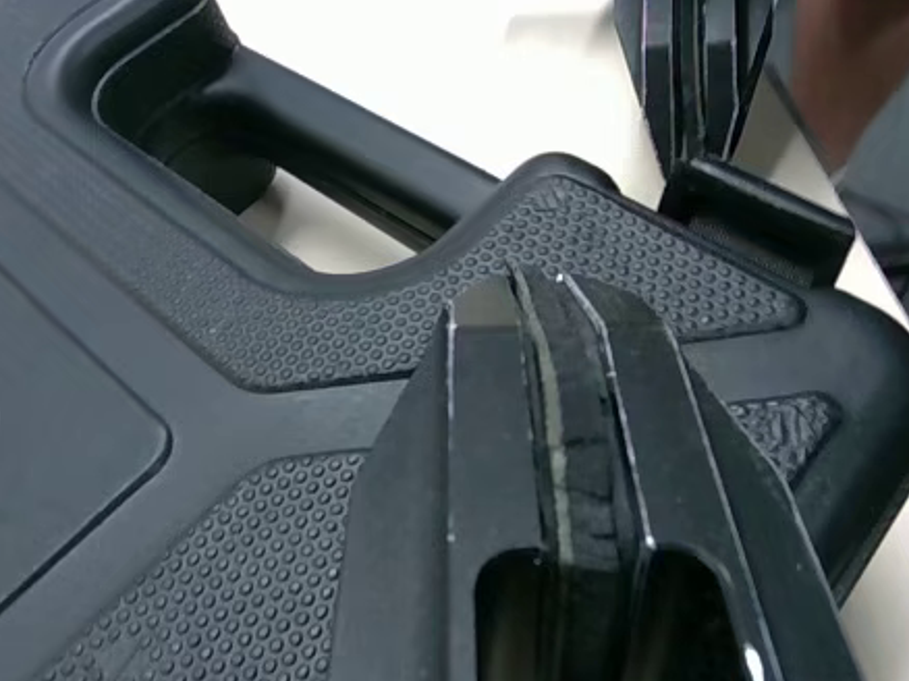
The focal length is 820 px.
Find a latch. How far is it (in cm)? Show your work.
Position in the image: (758, 212)
Edges: (670, 178), (845, 260)
Apparent span = √((845 - 670)² + (260 - 178)²) = 193 px
Actual span ≈ 3.4 cm
Depth = focal length · actual span / apparent span = 820 · 3.4 / 193 = 14.4 cm
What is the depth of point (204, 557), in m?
0.09
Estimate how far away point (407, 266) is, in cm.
12.1
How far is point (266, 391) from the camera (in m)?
0.10
